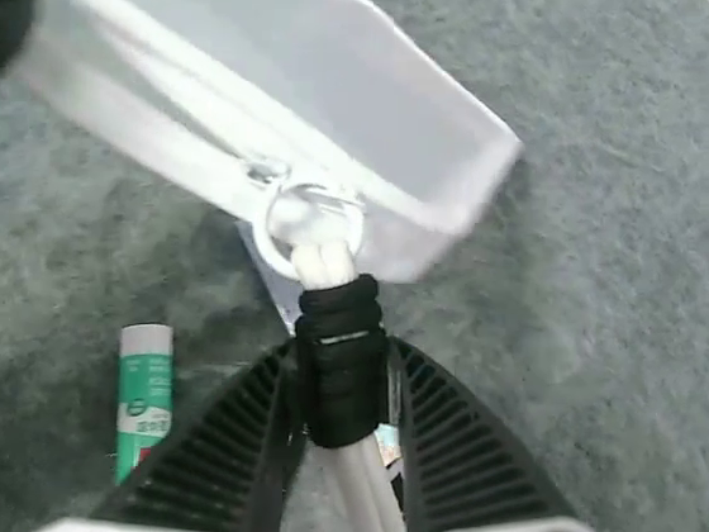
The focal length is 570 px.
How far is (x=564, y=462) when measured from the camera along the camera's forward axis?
0.256 meters

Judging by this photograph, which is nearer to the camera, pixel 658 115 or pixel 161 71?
pixel 161 71

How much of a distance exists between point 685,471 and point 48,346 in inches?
11.47

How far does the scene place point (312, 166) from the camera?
0.488 ft

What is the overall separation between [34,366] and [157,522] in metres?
0.194

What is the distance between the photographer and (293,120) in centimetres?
14.8

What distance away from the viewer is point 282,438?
109mm

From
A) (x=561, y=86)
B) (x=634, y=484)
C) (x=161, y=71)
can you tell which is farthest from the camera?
(x=561, y=86)

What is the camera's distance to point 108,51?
15.6 cm

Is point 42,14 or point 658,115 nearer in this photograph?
point 42,14

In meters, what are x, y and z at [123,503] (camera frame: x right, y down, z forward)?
(-0.032, 0.033, 0.082)

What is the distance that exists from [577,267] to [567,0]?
0.620ft

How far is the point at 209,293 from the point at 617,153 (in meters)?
0.242

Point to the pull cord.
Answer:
[320, 265]

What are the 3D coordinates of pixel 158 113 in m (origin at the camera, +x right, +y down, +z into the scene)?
(-0.051, -0.040, 0.153)

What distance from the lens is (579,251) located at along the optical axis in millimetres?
300

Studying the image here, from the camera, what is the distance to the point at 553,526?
0.247 feet

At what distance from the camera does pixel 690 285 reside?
0.992ft
